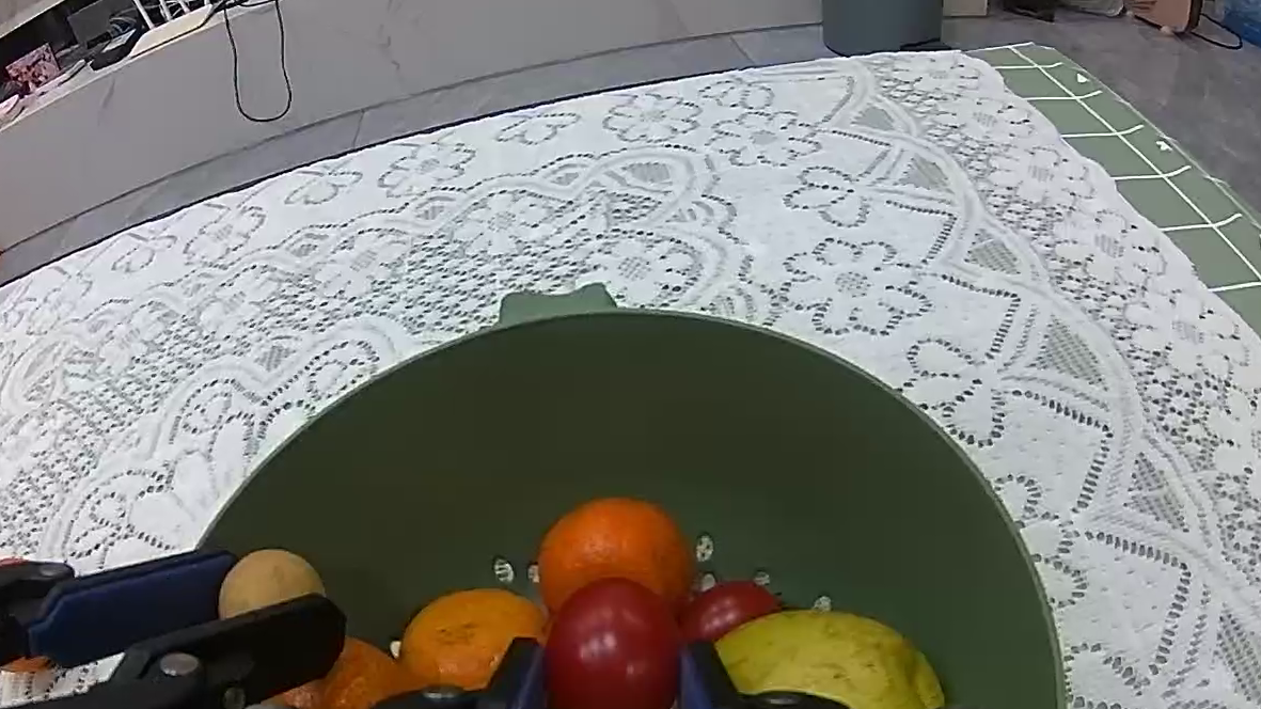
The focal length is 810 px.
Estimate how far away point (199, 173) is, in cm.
154.0
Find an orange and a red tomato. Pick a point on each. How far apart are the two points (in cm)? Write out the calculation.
Orange: at (628, 539), depth ≈ 21.3 cm
Red tomato: at (611, 649), depth ≈ 13.6 cm
Difference across the image ≈ 1.3 cm
Depth difference = 21.3 - 13.6 = 7.7 cm
Distance = sqrt(difference across the image^2 + depth difference^2) = sqrt(1.3^2 + 7.7^2) = 7.8 cm
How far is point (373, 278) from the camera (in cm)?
38.9
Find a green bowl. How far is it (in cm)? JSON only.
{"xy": [800, 476], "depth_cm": 20.9}
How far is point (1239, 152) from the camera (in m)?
1.08
